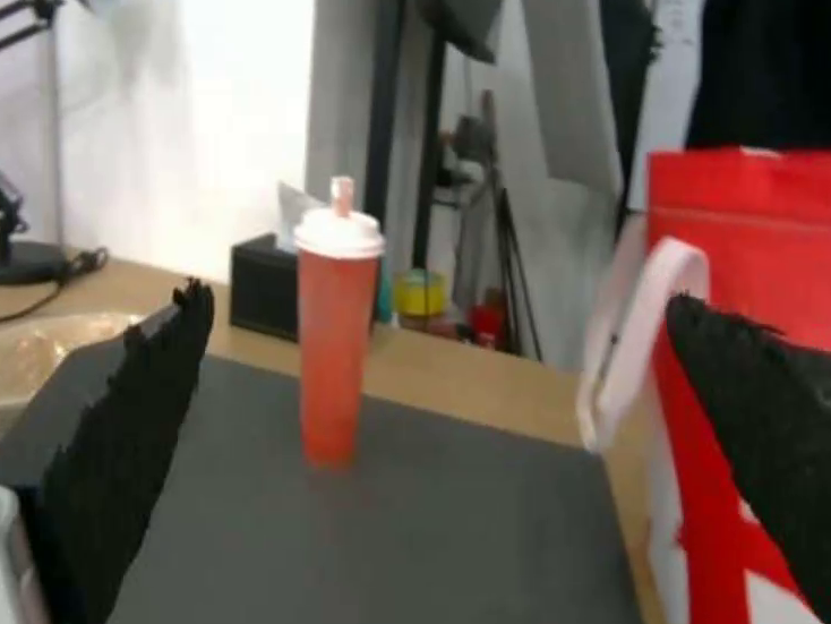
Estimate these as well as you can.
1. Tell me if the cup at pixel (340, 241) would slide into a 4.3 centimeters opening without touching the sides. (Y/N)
N
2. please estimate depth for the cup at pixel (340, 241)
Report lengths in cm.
50.3 centimeters.
